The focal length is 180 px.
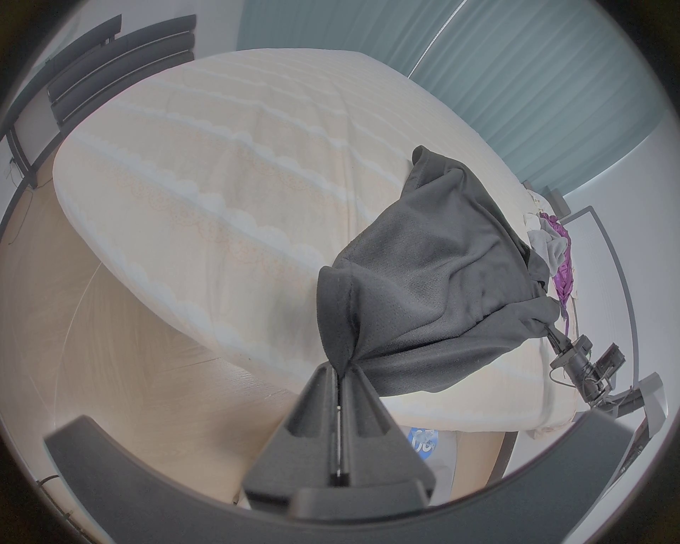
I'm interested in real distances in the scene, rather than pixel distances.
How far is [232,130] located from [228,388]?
1.813 feet

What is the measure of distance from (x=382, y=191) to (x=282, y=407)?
1.859ft

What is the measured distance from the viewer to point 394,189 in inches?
8.06

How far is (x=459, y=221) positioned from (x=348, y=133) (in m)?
0.19

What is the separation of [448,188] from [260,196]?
0.25m

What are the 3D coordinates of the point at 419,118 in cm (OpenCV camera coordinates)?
(20.6, -39.3, 36.5)

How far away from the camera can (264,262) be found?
0.12 m

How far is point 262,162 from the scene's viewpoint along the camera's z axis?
0.15 m

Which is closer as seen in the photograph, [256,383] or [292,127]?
[292,127]

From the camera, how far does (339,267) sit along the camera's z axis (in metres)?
0.14

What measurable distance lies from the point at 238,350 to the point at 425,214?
0.22 m

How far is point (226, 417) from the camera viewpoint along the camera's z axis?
0.36 m

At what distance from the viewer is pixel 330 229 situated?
0.495ft

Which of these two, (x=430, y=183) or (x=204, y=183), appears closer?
(x=204, y=183)

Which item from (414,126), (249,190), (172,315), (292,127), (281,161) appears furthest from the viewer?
(414,126)

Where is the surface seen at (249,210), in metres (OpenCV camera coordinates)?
(-0.069, -0.047, 0.128)

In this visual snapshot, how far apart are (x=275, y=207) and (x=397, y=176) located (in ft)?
0.54

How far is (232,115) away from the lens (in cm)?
15.2

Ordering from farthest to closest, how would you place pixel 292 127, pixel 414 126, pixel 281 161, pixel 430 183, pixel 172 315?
pixel 414 126
pixel 430 183
pixel 292 127
pixel 281 161
pixel 172 315

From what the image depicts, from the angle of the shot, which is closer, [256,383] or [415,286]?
[415,286]

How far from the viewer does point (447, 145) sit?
36.2 cm

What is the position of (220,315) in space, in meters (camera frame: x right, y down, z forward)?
(-0.077, 0.028, 0.104)

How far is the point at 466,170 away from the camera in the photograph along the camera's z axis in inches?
10.03
